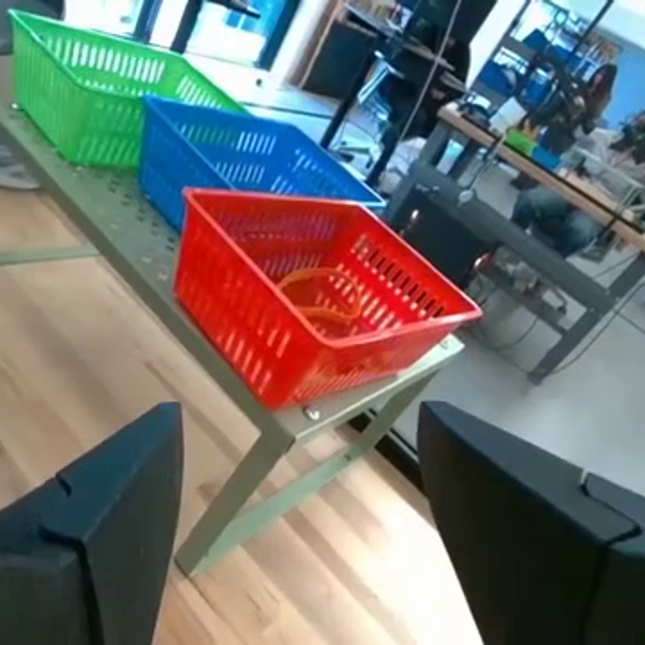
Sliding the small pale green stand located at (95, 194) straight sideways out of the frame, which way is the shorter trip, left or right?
left
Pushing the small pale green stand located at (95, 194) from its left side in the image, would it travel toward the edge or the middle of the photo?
the middle
